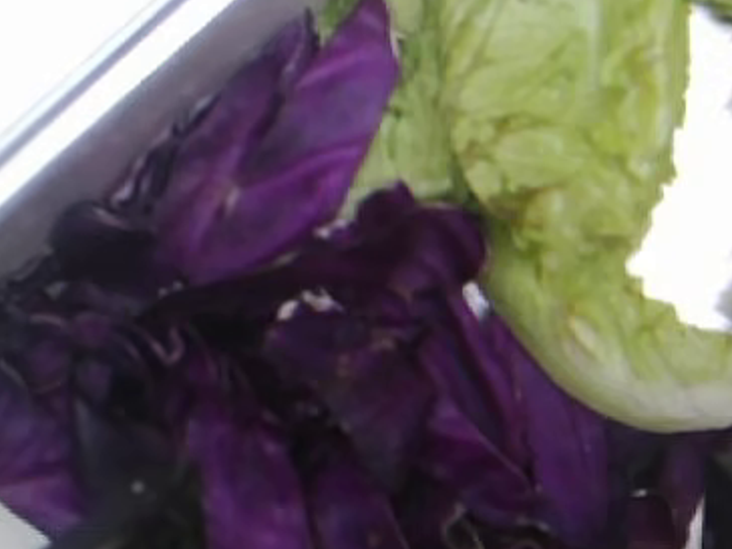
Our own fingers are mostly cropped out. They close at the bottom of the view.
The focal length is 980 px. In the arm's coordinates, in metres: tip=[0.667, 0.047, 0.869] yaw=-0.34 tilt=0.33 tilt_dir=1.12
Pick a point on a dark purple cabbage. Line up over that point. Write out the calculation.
Dark purple cabbage: pixel (427, 519)
Where the gripper would land: (439, 439)
Error right in the picture ≈ -0.002 m
Error up in the picture ≈ -0.016 m
Picture right, in the arm's axes = (cos(yaw), sin(yaw)) = (cos(-0.34), sin(-0.34)) = (0.943, -0.333)
Picture up, in the arm's axes = (-sin(yaw), cos(yaw)) = (0.333, 0.943)
Move = error right · picture right + error up · picture up = -0.002 · (0.943, -0.333) + (-0.016) · (0.333, 0.943) = (-0.007, -0.014) m
Target = tip + move = (0.667, 0.047) + (-0.007, -0.014) = (0.660, 0.033) m
Distance to move = √((-0.007)² + (-0.014)²) = 0.016 m
Lined up already (within 0.02 m)? 0.016 < 0.02, so yes
